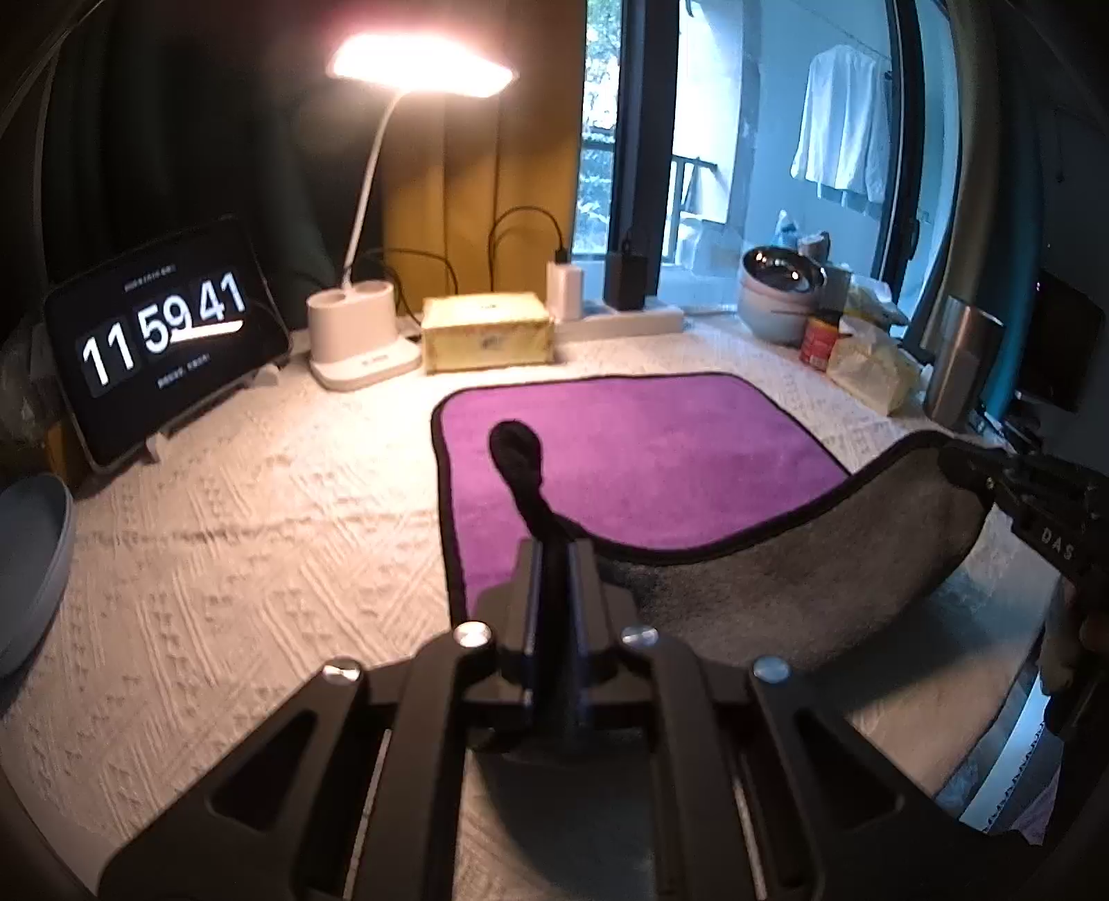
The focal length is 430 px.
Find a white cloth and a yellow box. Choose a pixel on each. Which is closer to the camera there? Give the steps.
White cloth: at (242, 526), depth ≈ 20.5 cm
Yellow box: at (488, 333), depth ≈ 36.9 cm
Compare the depths: 20.5 < 36.9
Answer: white cloth
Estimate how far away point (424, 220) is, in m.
0.405
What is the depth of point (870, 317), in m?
0.503
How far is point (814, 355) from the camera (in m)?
0.435
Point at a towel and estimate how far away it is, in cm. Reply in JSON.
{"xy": [638, 443], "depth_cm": 29.4}
